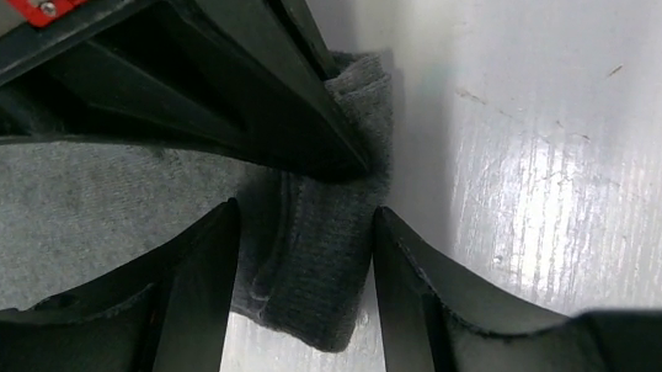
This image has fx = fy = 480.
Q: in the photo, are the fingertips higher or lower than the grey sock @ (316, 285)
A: higher
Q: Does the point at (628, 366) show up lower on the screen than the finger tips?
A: yes
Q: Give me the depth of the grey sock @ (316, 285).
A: approximately 0.146 m
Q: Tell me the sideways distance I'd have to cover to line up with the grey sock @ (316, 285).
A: 0.004 m to the right
